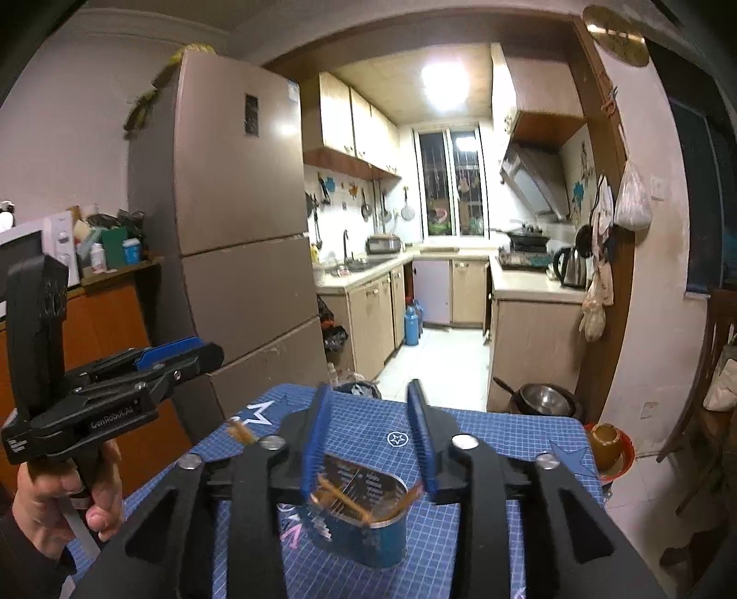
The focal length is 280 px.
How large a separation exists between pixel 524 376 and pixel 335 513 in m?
1.405

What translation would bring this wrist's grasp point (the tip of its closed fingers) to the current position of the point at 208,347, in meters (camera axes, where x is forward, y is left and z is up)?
(0.040, 0.108, 0.014)

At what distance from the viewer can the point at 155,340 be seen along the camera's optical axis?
94.6 cm

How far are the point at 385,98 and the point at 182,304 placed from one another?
2.500m

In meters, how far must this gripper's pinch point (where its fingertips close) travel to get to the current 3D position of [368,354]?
1.800

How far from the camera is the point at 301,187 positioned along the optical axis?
103.9 centimetres

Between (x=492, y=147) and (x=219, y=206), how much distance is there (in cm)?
303.2

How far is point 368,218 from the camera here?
3.087 m

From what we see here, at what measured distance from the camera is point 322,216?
228.3 centimetres

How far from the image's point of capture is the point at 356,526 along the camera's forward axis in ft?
0.711

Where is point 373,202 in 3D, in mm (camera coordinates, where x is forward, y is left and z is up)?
(3129, -66, 1288)

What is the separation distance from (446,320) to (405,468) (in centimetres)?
261.8

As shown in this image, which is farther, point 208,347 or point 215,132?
point 215,132

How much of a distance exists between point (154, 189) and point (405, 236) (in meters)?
2.871

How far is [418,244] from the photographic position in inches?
127.23

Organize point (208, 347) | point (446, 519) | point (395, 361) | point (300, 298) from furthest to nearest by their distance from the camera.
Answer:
point (395, 361), point (300, 298), point (446, 519), point (208, 347)

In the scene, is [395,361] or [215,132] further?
[395,361]

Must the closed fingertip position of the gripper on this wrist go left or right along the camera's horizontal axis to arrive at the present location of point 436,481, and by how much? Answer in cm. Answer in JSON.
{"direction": "right", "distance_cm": 1.8}

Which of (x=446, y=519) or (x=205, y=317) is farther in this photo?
(x=205, y=317)

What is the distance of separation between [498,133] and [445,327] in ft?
6.723

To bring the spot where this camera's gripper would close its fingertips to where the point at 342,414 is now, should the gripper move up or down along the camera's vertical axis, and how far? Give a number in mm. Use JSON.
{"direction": "down", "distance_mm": 191}

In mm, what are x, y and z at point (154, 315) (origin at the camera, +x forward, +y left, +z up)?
(886, 839, -8)

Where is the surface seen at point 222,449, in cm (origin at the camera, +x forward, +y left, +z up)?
(49.1, 30.6, -28.7)

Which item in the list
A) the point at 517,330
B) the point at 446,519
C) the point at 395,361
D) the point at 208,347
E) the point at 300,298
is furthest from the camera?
the point at 395,361

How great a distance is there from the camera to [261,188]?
2.814 ft

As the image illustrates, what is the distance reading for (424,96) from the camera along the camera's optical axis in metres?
2.028

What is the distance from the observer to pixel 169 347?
18.1cm
